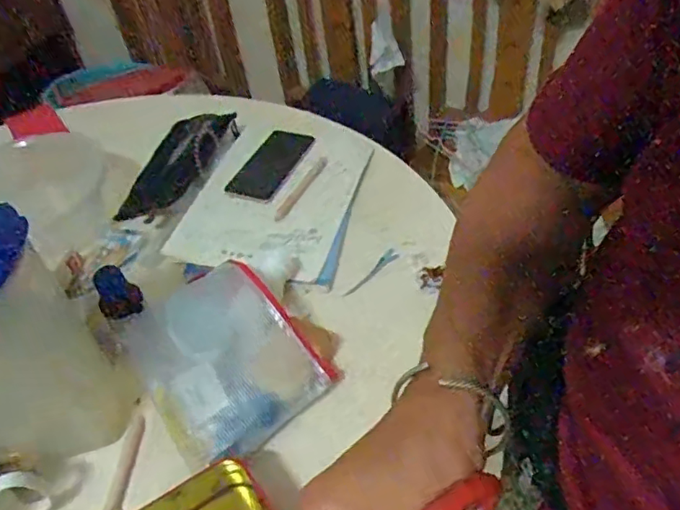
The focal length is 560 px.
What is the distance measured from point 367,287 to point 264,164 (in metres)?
0.279

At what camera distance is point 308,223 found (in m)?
0.717

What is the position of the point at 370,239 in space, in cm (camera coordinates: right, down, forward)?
(3.8, -1.9, 69.0)

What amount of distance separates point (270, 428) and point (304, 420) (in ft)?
0.115

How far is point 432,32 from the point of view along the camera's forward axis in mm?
317

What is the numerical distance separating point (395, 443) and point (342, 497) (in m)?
0.034

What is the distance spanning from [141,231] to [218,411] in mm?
313

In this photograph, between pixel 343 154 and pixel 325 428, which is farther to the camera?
pixel 343 154

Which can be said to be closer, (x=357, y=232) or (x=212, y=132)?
(x=357, y=232)

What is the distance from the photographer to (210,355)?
543mm

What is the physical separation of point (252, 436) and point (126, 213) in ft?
1.315

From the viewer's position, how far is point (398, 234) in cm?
69.6

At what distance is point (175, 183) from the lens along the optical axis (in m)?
0.773

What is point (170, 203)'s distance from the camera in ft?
2.521

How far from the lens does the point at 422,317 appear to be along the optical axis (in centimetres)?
63.1

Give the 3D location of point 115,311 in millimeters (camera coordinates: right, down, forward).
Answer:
(-232, 59, 572)

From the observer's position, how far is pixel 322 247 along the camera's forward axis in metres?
0.691

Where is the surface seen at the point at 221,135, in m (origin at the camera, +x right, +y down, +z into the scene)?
(-0.174, -0.174, 0.810)

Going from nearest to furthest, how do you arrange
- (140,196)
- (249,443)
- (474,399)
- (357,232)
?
1. (474,399)
2. (249,443)
3. (357,232)
4. (140,196)

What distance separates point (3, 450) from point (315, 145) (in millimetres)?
545

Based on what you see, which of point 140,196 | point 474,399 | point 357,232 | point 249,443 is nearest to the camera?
point 474,399

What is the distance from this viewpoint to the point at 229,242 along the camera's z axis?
70.3 centimetres

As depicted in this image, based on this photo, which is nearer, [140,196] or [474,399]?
[474,399]
